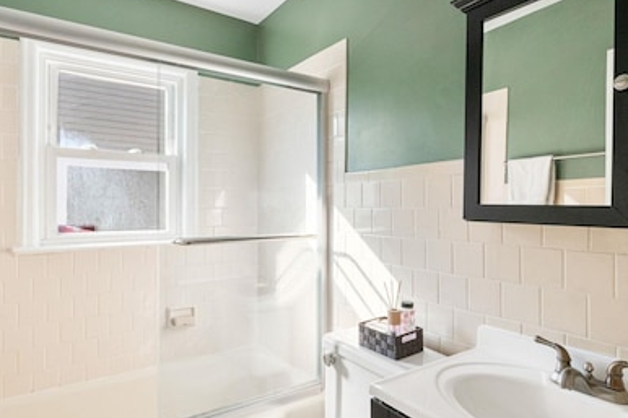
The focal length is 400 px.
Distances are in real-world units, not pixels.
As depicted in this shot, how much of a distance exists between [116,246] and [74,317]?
447 millimetres

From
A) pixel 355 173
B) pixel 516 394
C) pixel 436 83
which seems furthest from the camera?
pixel 355 173

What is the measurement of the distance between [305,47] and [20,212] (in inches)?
66.5

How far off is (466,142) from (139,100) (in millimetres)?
1714

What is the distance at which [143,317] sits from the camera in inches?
90.4

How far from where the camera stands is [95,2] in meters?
2.09

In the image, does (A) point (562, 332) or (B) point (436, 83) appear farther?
(B) point (436, 83)

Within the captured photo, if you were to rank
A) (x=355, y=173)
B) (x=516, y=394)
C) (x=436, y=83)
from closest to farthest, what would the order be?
(x=516, y=394), (x=436, y=83), (x=355, y=173)

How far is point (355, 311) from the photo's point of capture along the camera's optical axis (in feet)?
6.05

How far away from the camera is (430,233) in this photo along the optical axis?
1.50 meters

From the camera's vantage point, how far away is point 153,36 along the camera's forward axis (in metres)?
2.25

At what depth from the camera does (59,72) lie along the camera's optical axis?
6.61 feet

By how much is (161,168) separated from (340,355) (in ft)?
4.61

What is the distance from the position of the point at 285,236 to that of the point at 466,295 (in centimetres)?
90

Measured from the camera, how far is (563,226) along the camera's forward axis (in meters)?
1.15

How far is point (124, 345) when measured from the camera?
2.23m

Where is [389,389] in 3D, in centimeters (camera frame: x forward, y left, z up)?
(102, -19, -46)

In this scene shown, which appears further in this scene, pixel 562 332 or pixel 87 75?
pixel 87 75

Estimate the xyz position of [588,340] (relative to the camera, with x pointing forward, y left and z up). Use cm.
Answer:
(111, -74, -36)

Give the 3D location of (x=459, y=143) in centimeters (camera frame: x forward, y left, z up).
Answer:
(142, -49, 22)

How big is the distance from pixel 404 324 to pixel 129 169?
167 cm

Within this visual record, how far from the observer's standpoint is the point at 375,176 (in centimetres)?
175
